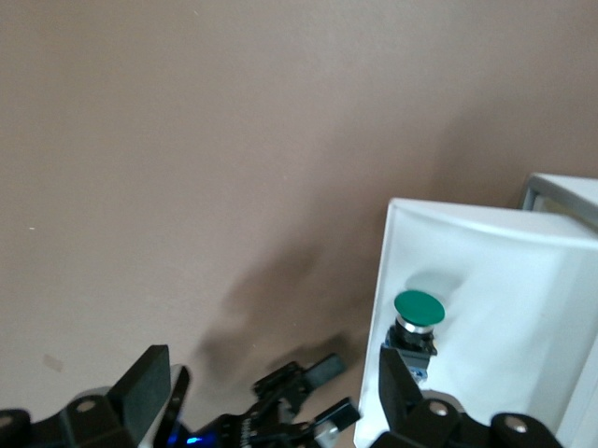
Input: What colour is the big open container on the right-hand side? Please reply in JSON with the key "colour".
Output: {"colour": "white"}
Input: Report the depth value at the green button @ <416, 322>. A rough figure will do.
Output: approx. 27 centimetres
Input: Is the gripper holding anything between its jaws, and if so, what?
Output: No, its jaws are spread apart and don't appear to be holding anything.
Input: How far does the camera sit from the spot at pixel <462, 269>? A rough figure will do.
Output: approx. 27 centimetres
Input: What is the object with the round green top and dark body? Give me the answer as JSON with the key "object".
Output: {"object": "push button"}
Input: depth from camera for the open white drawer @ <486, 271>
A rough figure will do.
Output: approx. 27 centimetres
